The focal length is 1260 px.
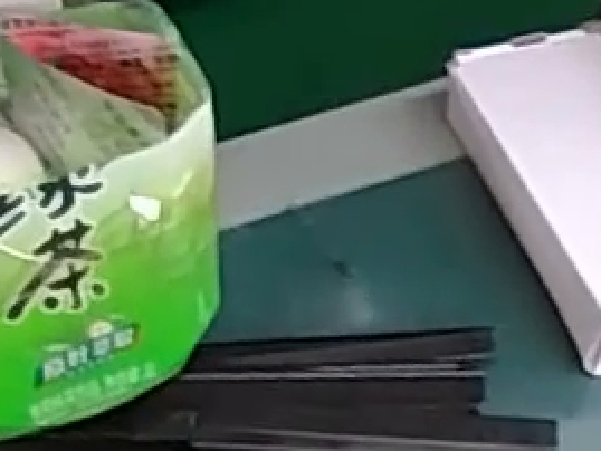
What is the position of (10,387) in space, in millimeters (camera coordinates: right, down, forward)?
(-81, 46, 350)

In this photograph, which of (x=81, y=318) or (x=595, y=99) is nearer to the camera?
(x=81, y=318)

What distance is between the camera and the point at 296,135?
502 mm

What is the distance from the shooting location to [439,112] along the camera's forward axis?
506mm

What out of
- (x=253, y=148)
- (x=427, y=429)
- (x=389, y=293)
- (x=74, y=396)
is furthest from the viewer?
(x=253, y=148)

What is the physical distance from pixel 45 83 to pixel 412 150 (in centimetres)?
19.9

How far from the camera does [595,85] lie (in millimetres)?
500

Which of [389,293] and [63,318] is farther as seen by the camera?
[389,293]

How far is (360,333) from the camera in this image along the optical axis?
441mm

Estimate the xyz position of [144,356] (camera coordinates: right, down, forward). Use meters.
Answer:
(-0.046, 0.038, 0.369)

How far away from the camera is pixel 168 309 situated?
14.20 inches

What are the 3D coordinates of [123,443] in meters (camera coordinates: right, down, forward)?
(-0.057, 0.070, 0.407)

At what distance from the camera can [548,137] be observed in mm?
511

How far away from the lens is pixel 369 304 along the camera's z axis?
0.45 m

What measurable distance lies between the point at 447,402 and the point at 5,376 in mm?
150

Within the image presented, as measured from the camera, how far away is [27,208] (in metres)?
0.32

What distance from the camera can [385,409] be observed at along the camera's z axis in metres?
0.42

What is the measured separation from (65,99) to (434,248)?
0.587 feet

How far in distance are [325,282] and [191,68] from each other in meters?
0.13

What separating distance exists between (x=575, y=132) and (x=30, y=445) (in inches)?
9.58

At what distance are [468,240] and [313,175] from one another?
2.56 inches

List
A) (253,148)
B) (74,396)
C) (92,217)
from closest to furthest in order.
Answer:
(92,217), (74,396), (253,148)

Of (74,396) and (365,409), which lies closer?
(74,396)
